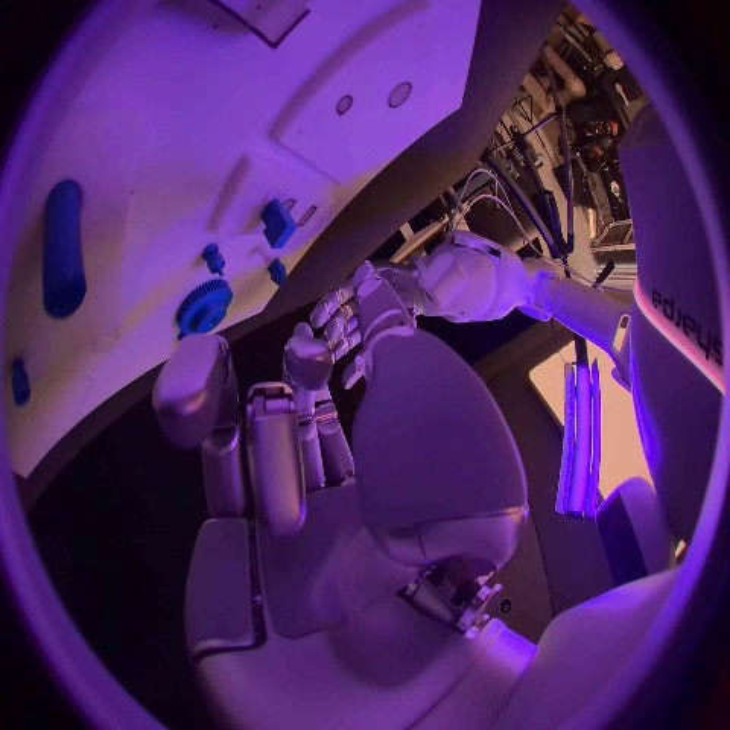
the gear near (203, 304) camera range (centimetres):
15.6
the spot at pixel (195, 295) camera range (centimetres):
14.6
the spot at pixel (219, 183) camera range (centimetres):
8.7
the spot at pixel (203, 266) camera range (centimetres):
13.5
the spot at pixel (373, 140) camera range (centimetres):
13.8
